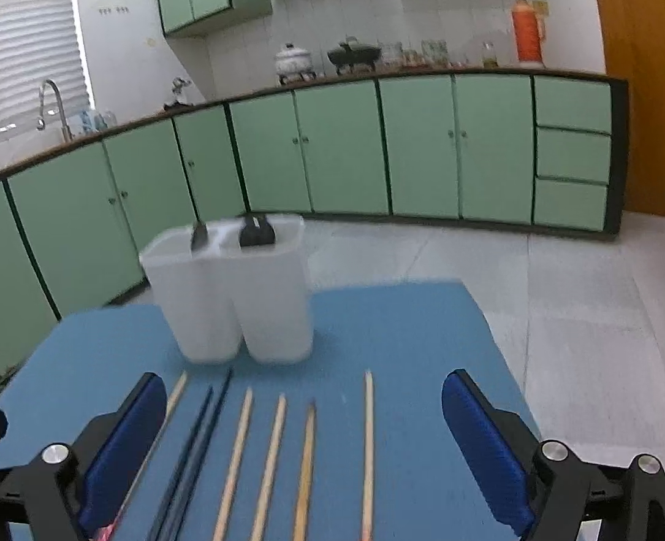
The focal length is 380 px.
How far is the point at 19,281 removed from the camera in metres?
1.088

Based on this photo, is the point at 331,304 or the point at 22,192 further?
the point at 22,192

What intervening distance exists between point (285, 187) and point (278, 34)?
115.1 cm

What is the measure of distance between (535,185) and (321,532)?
1.729 meters

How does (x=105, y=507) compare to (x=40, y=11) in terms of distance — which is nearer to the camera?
(x=105, y=507)

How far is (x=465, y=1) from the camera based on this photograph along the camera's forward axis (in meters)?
1.649

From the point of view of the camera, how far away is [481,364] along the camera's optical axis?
12.60 inches

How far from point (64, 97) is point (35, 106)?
0.638 ft

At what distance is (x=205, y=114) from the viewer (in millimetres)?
1913

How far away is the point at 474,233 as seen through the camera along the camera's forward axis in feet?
5.779

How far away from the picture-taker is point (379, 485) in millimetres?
229

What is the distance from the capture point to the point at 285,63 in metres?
1.962

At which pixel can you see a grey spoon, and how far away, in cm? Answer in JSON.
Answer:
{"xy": [200, 236], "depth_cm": 31.0}

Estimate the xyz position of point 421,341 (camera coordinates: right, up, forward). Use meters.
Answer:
(0.089, -0.070, 0.362)

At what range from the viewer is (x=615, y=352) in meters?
0.904

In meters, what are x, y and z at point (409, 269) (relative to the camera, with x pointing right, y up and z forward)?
(0.317, 0.004, 1.525)

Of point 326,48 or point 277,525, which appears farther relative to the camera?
point 326,48

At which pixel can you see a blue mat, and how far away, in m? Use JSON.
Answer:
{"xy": [427, 331], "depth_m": 0.376}

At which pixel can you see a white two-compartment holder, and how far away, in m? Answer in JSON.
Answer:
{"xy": [243, 294], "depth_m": 0.320}

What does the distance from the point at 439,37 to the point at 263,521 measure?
2.325 meters
